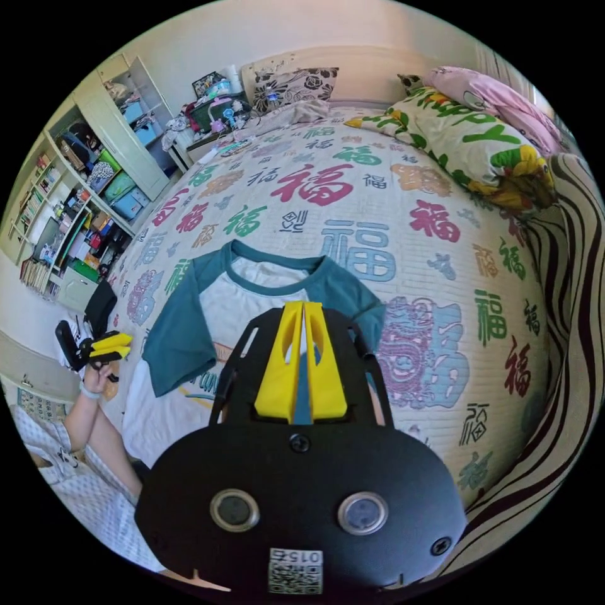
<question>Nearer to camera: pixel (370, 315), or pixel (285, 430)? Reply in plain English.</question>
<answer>Depth-wise, of pixel (370, 315) and pixel (285, 430), the nearer is pixel (285, 430).</answer>
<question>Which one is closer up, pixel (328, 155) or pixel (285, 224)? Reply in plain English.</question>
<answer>Pixel (328, 155) and pixel (285, 224) differ in depth, and the closer of them is pixel (285, 224).</answer>
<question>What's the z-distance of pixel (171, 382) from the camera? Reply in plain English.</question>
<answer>Along the camera's viewing axis, pixel (171, 382) is 25.2 cm out.</answer>
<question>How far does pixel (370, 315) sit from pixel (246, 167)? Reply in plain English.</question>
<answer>Straight-line distance, pixel (246, 167) to pixel (370, 315): 63.1 cm.</answer>
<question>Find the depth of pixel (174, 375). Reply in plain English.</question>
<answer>The z-distance from the camera to pixel (174, 375) is 25.5 cm.</answer>
